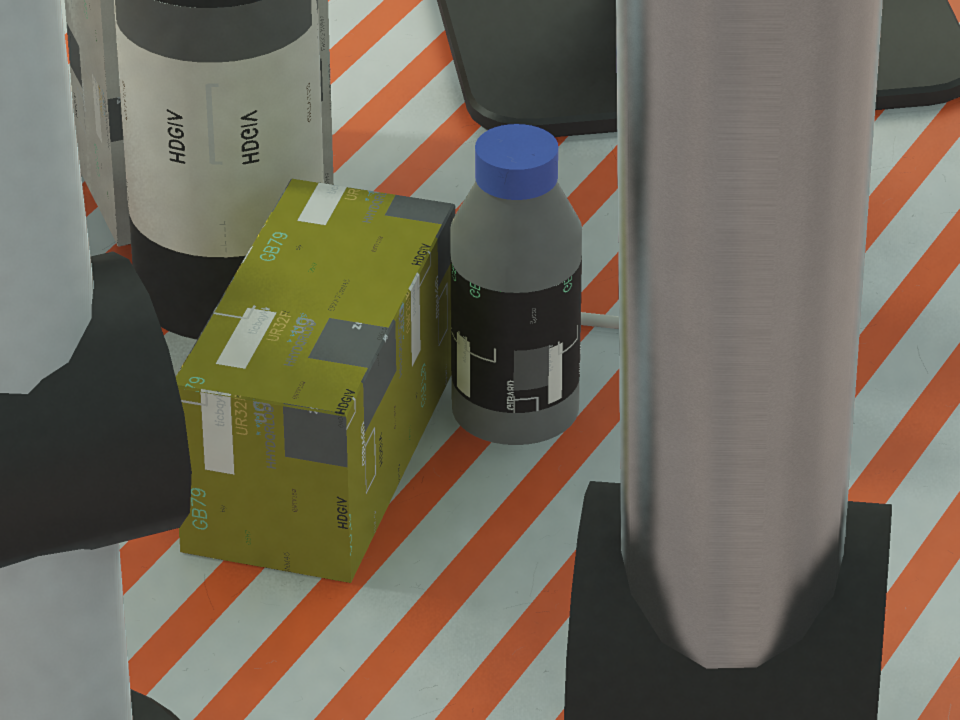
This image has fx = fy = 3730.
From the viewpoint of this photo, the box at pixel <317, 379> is 130 centimetres away.
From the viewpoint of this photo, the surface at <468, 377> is 138 centimetres away.
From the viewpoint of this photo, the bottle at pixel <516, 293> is 135 centimetres away.
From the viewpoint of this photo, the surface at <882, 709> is 127 centimetres away.
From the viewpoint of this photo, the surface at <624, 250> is 91 centimetres away.
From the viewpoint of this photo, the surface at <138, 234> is 144 centimetres away.
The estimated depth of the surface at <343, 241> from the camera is 136 centimetres.
